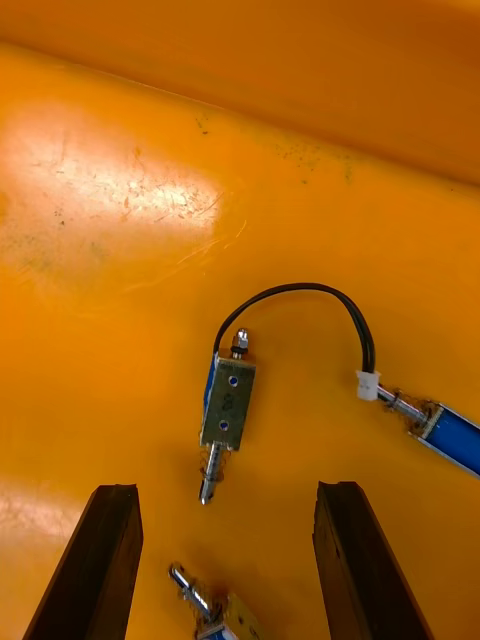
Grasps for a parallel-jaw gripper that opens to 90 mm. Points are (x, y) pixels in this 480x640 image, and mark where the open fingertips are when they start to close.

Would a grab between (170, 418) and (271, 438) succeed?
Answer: Yes

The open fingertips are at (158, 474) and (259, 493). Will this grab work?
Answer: No

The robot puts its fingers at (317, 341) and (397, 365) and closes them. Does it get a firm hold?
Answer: Yes

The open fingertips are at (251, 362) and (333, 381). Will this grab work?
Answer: No

